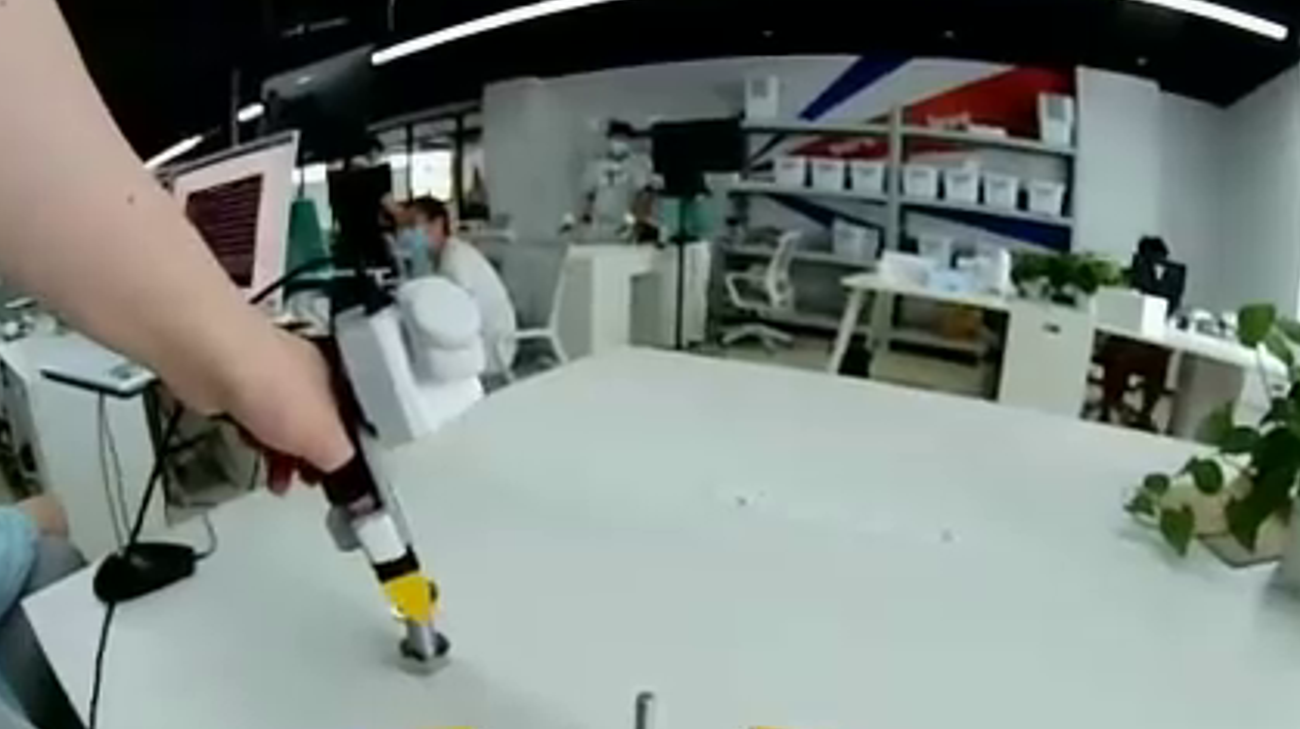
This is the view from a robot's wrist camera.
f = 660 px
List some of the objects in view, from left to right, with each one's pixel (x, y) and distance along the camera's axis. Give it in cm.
white office chair: [755, 296]; 474.2 cm
white storage bin: [833, 175]; 489.8 cm
white storage bin: [851, 240]; 493.9 cm
white storage bin: [867, 175]; 471.2 cm
white storage bin: [919, 181]; 445.9 cm
white storage bin: [1000, 190]; 408.1 cm
white storage bin: [1056, 113]; 361.9 cm
green potted plant: [1068, 280]; 257.9 cm

